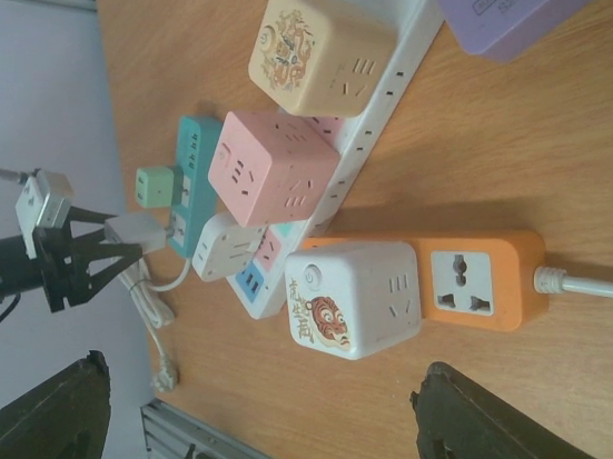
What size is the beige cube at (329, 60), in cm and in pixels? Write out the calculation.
Actual span ≈ 7.6 cm
Endpoints: (257, 38), (381, 77)
Apparent span = √((381 − 257)² + (77 − 38)²) = 130 px
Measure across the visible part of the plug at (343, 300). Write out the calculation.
Actual span ≈ 7.4 cm
Endpoints: (289, 306), (418, 294)
Apparent span = √((418 − 289)² + (306 − 294)²) = 130 px
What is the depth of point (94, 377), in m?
0.087
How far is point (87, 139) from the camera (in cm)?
75.0
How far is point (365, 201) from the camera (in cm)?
32.1
